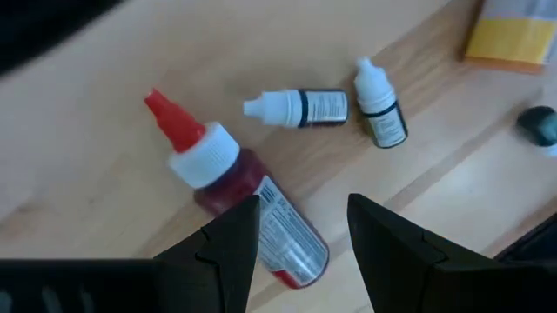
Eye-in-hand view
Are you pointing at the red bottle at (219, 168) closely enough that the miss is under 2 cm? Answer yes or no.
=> no
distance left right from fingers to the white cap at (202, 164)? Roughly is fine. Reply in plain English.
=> Taken left-right from the claw, the white cap at (202, 164) is located 4 cm left.
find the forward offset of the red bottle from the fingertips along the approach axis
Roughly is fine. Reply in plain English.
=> Projected onto the approach axis, the distance from the fingertips to the red bottle comes to 1 cm.
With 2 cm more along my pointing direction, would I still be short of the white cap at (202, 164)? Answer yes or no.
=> no
